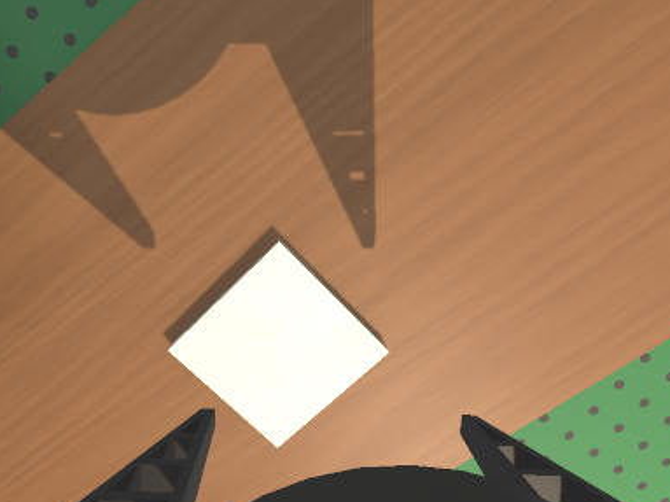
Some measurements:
Operator: I'd like the distance from the camera to the tile at x=279, y=345. (Unit: centimeters) Just the number.
Robot: 19.3
Operator: What distance separates point x=102, y=320 from the camera, in centimeters? Just the number.
Robot: 18.9
Operator: Depth check: is point x=154, y=16 in front of point x=497, y=413 from the camera's point of view? Return a boolean.
Robot: True
Operator: I want to know how far point x=648, y=348 is from the camera. (Unit: centimeters) Just the number.
Robot: 21.8
Operator: Can you tell how far point x=142, y=441 is from the camera, in centimeters? Just the number.
Robot: 20.2
